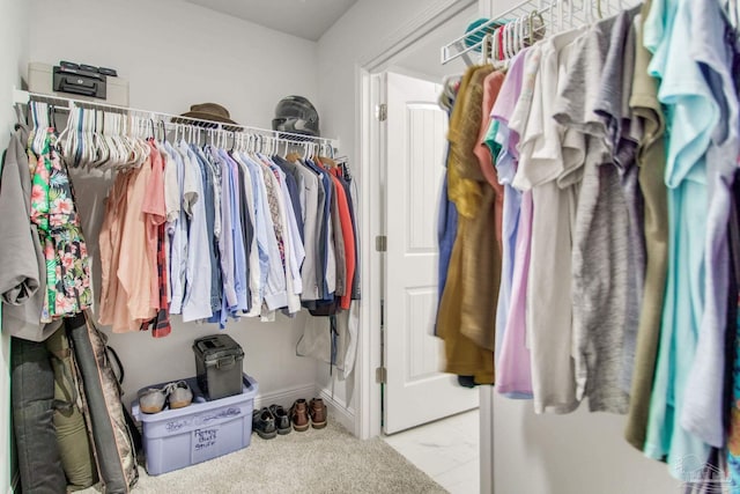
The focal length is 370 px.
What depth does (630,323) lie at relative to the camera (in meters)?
0.64

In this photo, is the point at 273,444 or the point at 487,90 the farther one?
the point at 273,444

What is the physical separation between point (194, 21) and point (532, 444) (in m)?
2.86

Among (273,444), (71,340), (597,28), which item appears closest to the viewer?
(597,28)

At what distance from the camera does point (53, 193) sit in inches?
58.2

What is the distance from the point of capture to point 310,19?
2.43 meters

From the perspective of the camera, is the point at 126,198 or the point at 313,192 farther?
the point at 313,192

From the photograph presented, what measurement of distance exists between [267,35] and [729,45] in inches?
103

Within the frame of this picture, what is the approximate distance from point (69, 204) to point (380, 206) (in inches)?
59.5

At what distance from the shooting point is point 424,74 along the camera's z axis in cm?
262

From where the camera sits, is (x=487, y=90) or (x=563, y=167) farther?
(x=487, y=90)

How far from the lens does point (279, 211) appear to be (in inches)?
76.8

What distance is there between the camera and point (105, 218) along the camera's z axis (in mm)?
1797

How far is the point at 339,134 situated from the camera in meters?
2.47

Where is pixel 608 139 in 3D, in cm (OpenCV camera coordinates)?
(40, -18, 62)

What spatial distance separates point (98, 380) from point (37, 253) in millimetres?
672

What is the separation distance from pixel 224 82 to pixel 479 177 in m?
2.18

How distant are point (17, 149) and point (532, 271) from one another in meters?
1.89

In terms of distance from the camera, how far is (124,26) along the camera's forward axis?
2092mm

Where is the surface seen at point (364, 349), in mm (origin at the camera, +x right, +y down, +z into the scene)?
(-32, 627, 2240)

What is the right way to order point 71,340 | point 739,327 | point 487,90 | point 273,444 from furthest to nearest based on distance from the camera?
point 273,444
point 71,340
point 487,90
point 739,327

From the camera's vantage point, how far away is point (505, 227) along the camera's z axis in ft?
2.59

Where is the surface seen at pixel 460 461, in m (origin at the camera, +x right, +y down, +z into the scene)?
(0.51, 1.19, 2.05)
